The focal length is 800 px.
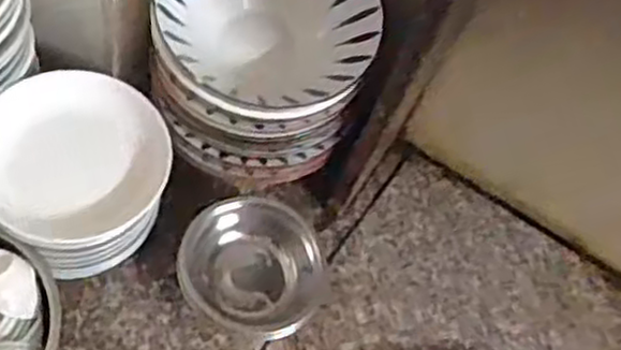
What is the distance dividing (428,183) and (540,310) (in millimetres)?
159

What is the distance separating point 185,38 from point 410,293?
12.73 inches

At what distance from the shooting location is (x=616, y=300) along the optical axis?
2.750ft

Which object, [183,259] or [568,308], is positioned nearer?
[183,259]

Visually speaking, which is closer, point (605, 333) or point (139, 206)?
point (139, 206)

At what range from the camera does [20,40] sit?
690mm

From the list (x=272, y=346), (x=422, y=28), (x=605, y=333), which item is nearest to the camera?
(x=422, y=28)

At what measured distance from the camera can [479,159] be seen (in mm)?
837

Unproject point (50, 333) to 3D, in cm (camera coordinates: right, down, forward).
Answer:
(-21.5, 13.3, 64.5)

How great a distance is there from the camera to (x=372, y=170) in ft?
2.814

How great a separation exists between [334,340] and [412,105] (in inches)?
9.93

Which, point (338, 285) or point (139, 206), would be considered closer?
point (139, 206)

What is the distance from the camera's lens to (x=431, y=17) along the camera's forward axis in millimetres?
590

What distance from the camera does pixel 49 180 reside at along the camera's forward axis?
2.206 feet

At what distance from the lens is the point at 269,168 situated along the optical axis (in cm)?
75.2

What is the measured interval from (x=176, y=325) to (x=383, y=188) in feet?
0.861

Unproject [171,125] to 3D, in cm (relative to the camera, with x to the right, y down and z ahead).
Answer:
(-12.8, -4.6, 73.1)

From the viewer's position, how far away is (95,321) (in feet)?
2.343

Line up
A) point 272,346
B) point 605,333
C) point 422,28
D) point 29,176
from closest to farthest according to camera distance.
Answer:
point 422,28 → point 29,176 → point 272,346 → point 605,333

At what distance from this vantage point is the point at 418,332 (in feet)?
2.550

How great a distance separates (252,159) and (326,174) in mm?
99

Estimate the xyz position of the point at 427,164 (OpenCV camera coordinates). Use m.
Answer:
(0.117, -0.011, 0.879)

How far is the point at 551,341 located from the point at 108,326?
409 millimetres
